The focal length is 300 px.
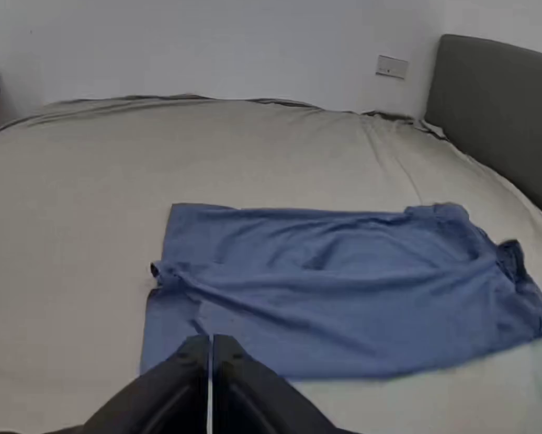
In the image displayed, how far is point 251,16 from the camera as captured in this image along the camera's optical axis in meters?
1.101

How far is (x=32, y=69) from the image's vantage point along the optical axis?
1013 millimetres

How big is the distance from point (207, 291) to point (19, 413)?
0.876 feet

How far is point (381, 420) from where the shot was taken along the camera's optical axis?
25.2cm

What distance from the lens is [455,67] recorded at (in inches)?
44.78

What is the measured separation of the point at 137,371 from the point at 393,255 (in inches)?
16.56

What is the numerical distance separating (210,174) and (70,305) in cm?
41.5

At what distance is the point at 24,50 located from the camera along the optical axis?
94.6 cm

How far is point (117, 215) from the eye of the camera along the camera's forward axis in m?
0.473

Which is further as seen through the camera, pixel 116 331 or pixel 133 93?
pixel 133 93

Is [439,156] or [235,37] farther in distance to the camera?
[235,37]

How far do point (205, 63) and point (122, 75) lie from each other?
392 millimetres

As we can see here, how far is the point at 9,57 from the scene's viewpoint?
938 millimetres

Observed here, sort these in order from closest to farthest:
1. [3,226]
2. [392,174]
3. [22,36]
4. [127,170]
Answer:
[3,226]
[127,170]
[392,174]
[22,36]

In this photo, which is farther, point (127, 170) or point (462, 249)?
point (127, 170)

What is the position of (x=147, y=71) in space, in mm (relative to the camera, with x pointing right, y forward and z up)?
(-539, 1165, 667)

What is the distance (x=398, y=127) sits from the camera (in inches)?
49.98

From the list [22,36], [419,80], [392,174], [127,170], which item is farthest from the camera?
[419,80]

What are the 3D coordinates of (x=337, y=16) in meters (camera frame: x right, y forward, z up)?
(0.342, 1.142, 0.892)

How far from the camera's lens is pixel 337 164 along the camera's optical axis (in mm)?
781

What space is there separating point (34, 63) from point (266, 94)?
117.3 cm

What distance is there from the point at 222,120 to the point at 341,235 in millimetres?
670

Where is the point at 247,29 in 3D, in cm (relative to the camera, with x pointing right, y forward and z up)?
(-7.1, 113.0, 81.6)
